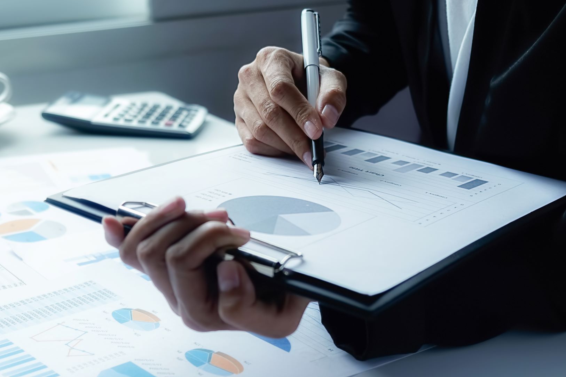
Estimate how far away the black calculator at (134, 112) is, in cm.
112.4
